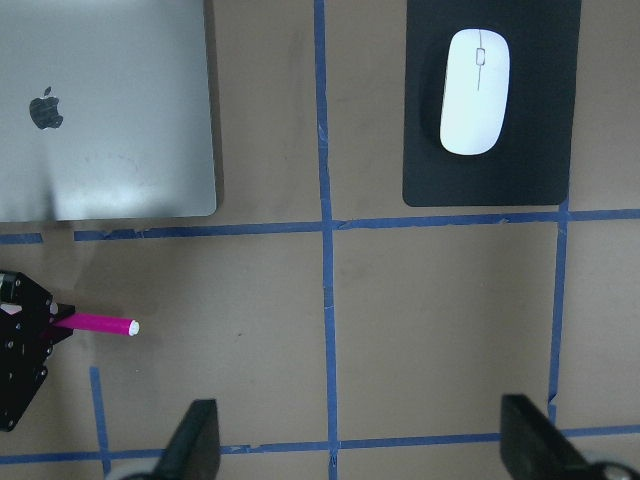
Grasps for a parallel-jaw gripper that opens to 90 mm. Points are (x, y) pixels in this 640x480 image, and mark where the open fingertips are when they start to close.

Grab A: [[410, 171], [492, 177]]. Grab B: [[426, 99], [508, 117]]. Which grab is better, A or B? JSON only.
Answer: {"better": "B", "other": "misses"}

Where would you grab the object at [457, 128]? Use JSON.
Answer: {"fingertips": [[428, 92], [511, 96]]}

